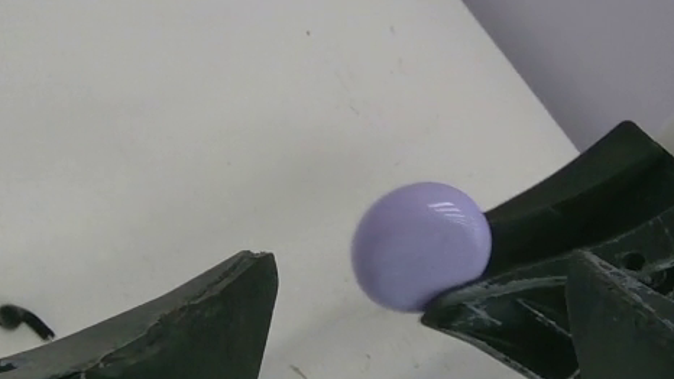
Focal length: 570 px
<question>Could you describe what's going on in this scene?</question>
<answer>A smooth, shiny, rounded purple object sits against the tip of a black gripper finger, above a pale, slightly marked surface. Another dark finger reaches in from the lower left, and a small black curved item lies at the left edge.</answer>
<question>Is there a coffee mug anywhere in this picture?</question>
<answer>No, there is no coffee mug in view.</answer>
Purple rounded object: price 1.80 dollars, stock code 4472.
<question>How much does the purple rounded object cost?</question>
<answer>The purple rounded object costs 1.80 dollars.</answer>
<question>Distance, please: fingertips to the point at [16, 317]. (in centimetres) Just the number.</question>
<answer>28.9</answer>
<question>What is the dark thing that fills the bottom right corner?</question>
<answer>Part of a black gripper</answer>
